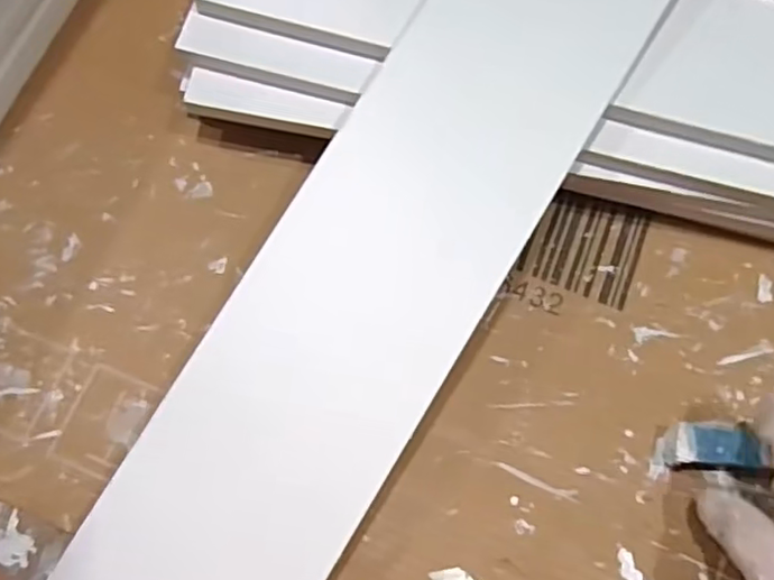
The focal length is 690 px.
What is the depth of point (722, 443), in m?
0.384
